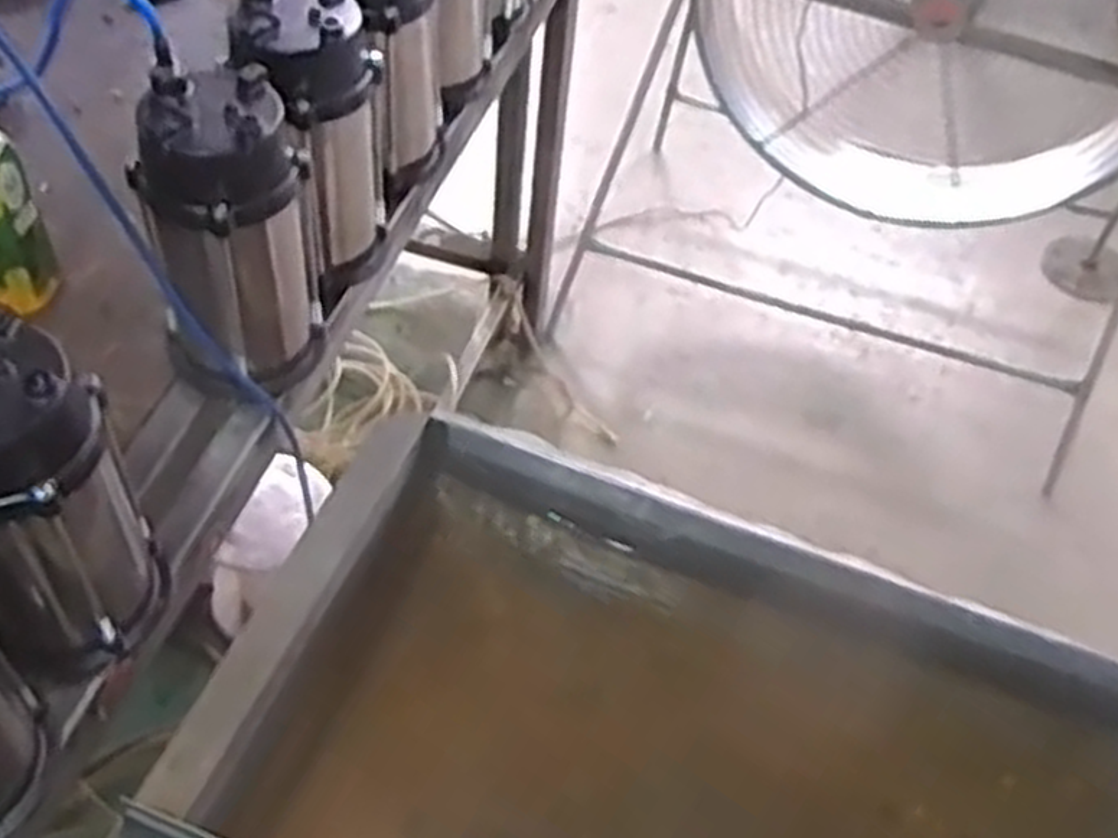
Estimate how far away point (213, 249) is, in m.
0.894
